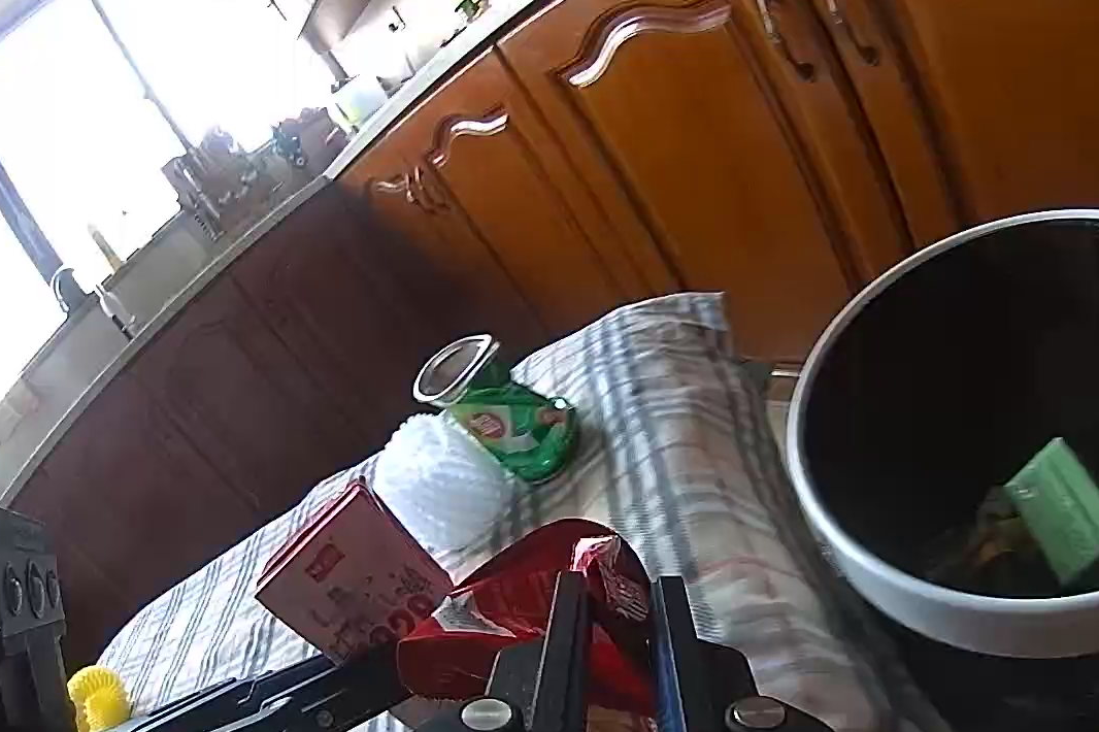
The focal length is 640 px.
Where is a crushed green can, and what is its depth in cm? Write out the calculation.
Position in the image: (527, 429)
Edges: (436, 353), (569, 456)
Span in the image = sqrt((569 - 436)^2 + (456 - 353)^2) = 168 px
Physical span ≈ 9.0 cm
Distance from the camera = focal length * physical span / span in the image = 640 * 9.0 / 168 = 34.3 cm
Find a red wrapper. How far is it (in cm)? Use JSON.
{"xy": [504, 601], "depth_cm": 15.6}
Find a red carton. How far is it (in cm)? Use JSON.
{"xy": [350, 583], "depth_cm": 18.4}
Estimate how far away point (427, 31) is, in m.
1.576
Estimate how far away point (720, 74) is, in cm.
60.6
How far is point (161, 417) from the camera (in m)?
1.267
